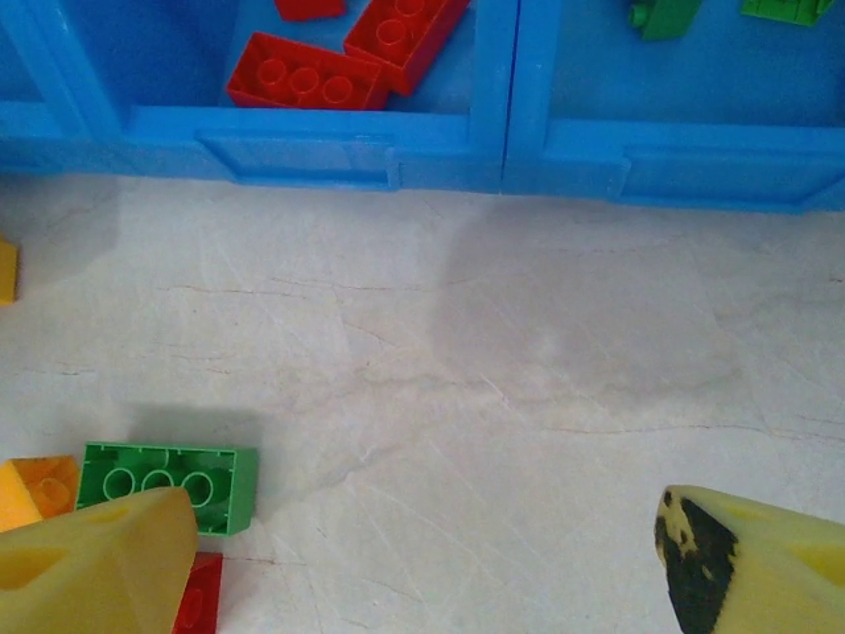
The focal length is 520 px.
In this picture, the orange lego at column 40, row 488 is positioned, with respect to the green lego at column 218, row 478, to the left.
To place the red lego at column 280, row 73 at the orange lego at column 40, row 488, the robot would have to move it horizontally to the left in the image.
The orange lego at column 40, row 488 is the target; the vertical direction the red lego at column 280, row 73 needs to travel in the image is down.
